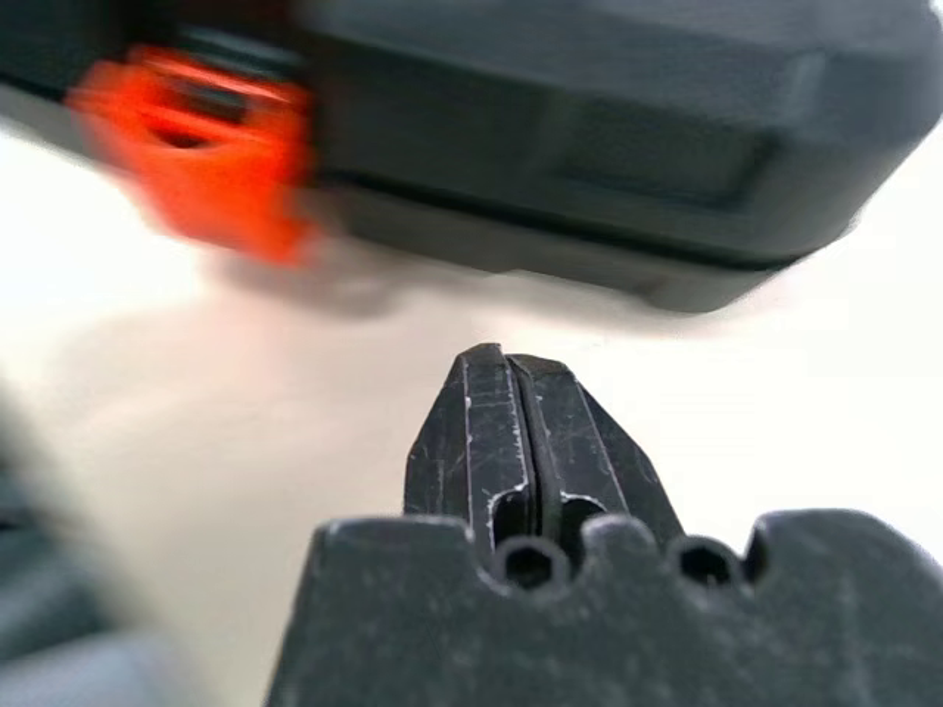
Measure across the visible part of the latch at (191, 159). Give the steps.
True span ~ 3.2 cm
Endpoints: (171, 230), (217, 68)
Span in the image = sqrt((217 - 171)**2 + (230 - 68)**2) = 168 px
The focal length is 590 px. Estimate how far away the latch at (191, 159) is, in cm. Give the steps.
Distance = focal length * true span / span in the image = 590 * 3.2 / 168 = 11.2 cm
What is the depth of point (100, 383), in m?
0.124
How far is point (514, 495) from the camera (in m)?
0.063
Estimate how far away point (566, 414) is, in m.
0.073
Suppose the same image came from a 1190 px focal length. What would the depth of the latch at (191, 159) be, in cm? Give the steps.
Distance = focal length * true span / span in the image = 1190 * 3.2 / 168 = 22.7 cm
